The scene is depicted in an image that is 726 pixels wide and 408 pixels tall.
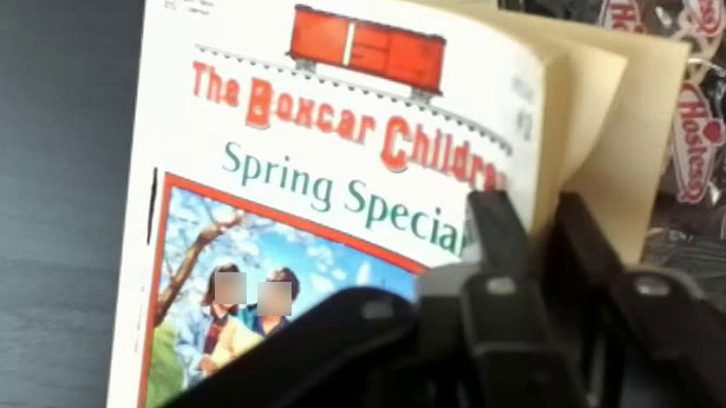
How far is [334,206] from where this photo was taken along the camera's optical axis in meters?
0.192

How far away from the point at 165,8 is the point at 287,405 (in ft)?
0.484

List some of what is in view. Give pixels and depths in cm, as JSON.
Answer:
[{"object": "book", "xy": [311, 126], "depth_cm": 19.4}]

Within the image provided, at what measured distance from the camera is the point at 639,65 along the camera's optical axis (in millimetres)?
171

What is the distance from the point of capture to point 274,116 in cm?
20.0

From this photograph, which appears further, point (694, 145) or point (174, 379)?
point (694, 145)

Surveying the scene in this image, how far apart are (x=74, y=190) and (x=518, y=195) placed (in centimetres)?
15.8

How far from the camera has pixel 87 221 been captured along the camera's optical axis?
0.269 meters

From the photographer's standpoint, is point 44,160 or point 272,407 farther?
point 44,160

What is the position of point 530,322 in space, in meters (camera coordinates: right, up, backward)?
(0.023, -0.016, -0.118)

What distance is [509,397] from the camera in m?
0.096

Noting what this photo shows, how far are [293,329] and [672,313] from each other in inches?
2.09

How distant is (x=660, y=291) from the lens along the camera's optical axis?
128mm

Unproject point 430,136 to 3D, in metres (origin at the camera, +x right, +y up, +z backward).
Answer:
(0.014, 0.014, -0.176)

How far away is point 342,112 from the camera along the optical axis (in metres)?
0.188

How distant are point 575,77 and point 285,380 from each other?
0.295 ft

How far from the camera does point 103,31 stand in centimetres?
26.2

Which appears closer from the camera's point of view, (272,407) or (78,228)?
(272,407)
